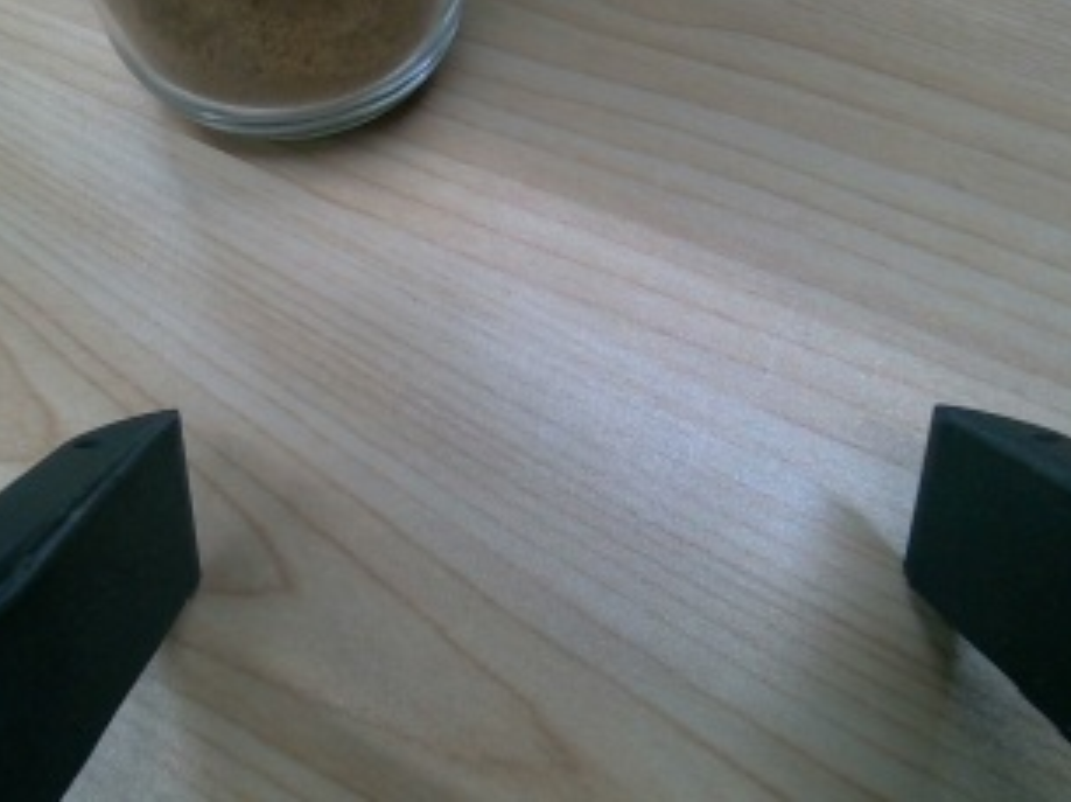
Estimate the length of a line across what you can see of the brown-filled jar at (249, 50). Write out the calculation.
Physical size ≈ 3.9 cm
Opposite edges: (117, 50), (446, 50)
Apparent size = 446 − 117 = 329 px
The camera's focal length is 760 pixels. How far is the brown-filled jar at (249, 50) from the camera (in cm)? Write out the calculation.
Depth = focal length × physical size / apparent size = 760 × 3.9 / 329 = 9.0 cm
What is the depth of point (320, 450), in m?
0.08
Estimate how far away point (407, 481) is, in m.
0.08
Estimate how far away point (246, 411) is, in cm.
8.3
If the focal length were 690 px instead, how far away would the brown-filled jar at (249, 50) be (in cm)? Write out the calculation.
Depth = focal length × physical size / apparent size = 690 × 3.9 / 329 = 8.2 cm
